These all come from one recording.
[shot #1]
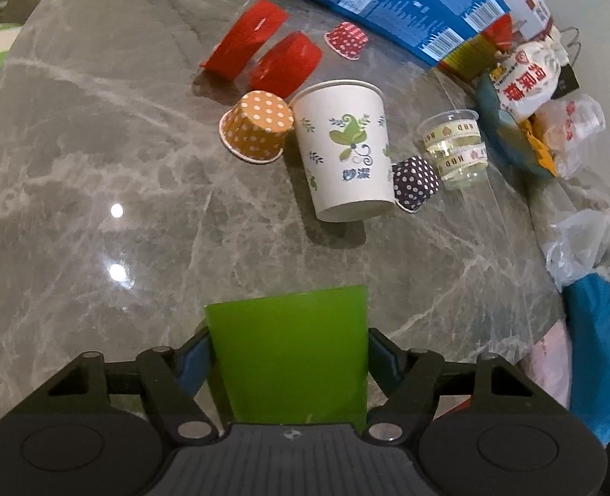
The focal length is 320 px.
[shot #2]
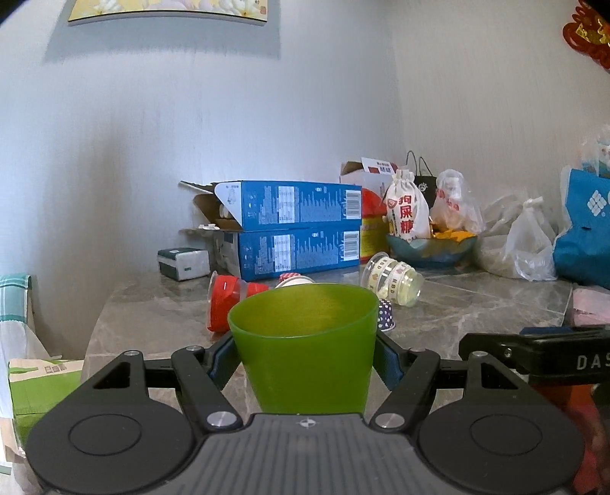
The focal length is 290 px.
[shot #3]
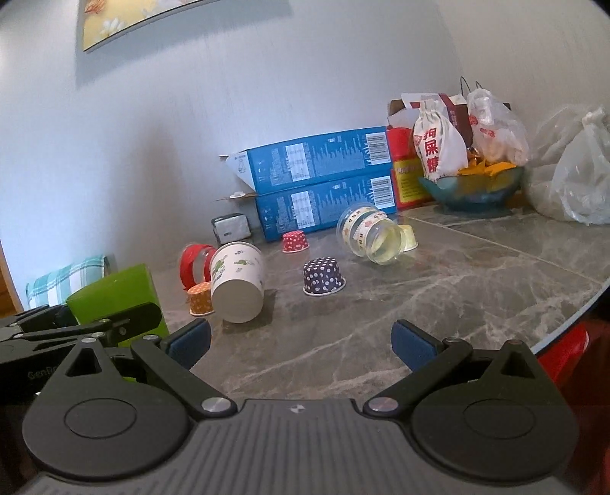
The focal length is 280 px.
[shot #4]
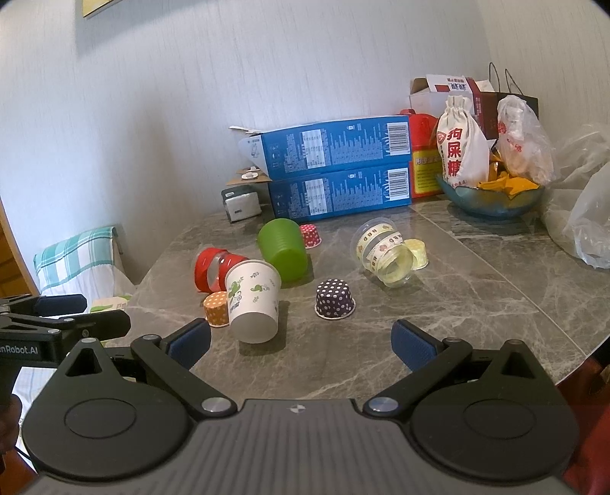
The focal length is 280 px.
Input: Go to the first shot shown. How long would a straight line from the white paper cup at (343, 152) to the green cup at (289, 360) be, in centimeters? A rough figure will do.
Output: Estimated: 12 centimeters.
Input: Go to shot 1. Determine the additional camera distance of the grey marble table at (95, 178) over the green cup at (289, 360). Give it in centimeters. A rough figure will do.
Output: It's 3 centimeters farther away.
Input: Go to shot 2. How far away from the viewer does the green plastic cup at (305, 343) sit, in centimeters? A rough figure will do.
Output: 10 centimeters or so.
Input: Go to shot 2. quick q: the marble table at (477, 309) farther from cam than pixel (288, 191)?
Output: no
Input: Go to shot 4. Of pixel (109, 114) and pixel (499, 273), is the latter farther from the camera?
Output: no
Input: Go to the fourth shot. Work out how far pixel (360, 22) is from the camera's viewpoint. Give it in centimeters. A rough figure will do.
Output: It's 62 centimeters away.
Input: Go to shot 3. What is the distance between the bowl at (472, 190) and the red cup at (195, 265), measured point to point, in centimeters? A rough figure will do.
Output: Roughly 48 centimeters in a straight line.
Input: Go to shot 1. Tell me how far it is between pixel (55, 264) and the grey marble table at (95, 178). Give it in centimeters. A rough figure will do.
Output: Somewhere around 5 centimeters.
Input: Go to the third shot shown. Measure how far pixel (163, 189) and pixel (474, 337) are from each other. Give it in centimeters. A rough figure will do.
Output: Looks like 87 centimeters.
